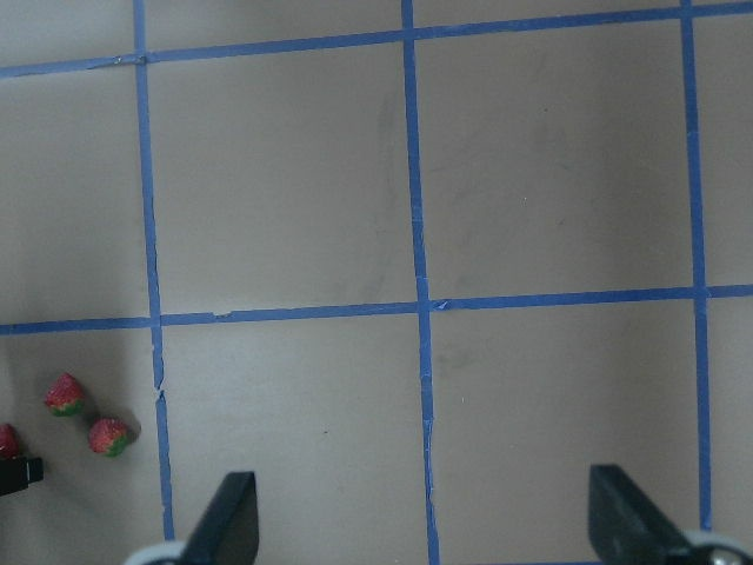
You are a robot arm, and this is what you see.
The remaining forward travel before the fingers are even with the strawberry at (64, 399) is 0.307 m.
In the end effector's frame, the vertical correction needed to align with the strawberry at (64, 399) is 0.076 m down.
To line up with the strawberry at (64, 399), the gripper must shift left.
